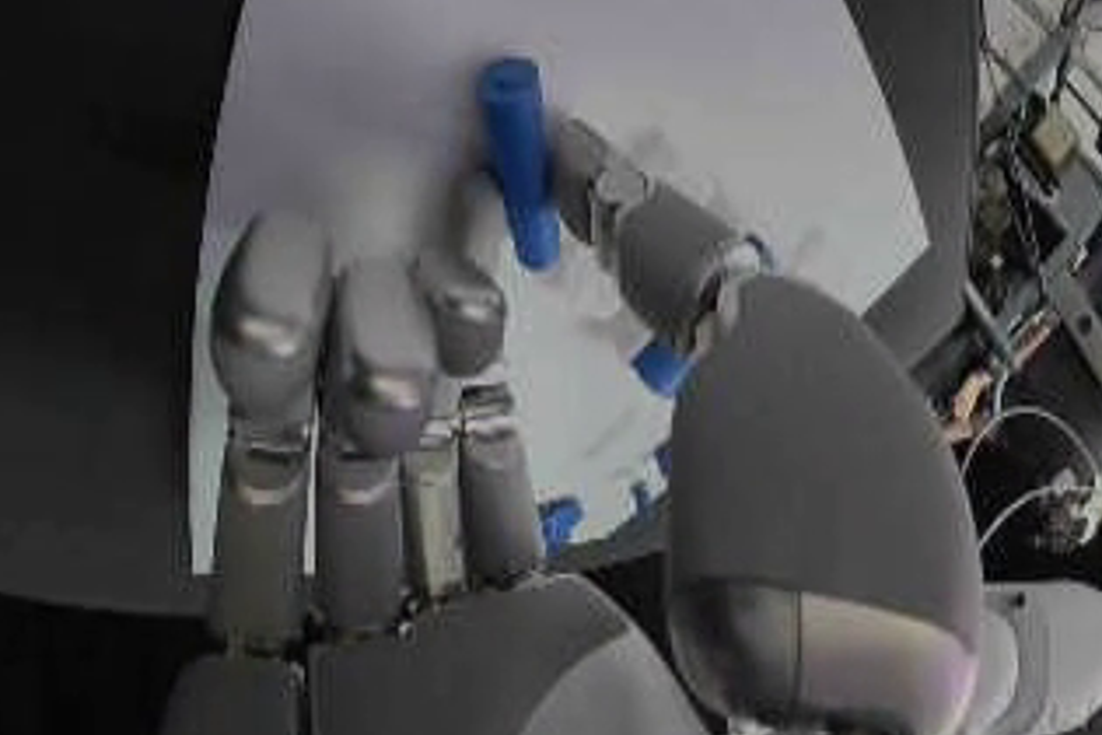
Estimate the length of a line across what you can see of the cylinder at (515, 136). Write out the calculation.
Actual span: about 5.3 cm
Opposite edges: (505, 56), (532, 271)
Apparent span = sqrt((532 - 505)^2 + (271 - 56)^2) = 217 px
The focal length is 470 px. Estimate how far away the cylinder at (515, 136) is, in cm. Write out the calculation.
Distance = focal length * actual span / apparent span = 470 * 5.3 / 217 = 11.5 cm
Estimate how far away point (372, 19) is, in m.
0.089
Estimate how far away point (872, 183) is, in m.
0.194
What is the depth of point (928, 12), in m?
0.134
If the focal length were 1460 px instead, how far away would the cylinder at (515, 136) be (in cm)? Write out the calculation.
Distance = focal length * actual span / apparent span = 1460 * 5.3 / 217 = 35.7 cm
